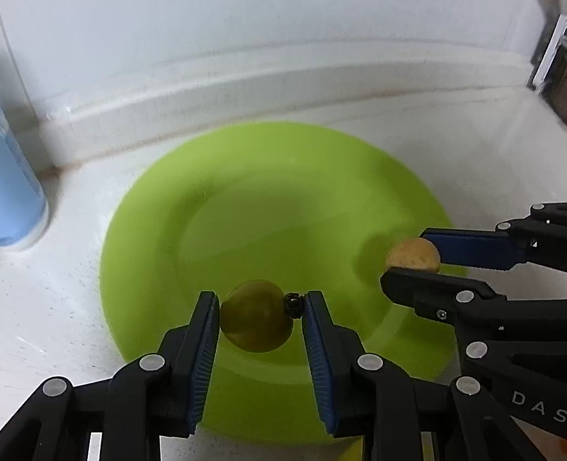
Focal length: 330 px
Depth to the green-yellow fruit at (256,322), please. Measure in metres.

0.107 m.

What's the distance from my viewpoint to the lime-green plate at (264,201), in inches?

It's 8.8 in away.

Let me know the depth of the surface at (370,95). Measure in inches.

Roughly 12.9 in.

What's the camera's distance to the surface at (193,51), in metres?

Roughly 0.228 m from the viewpoint.

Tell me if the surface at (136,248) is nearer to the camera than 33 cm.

yes

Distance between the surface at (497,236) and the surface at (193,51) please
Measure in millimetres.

Close to 244 mm.

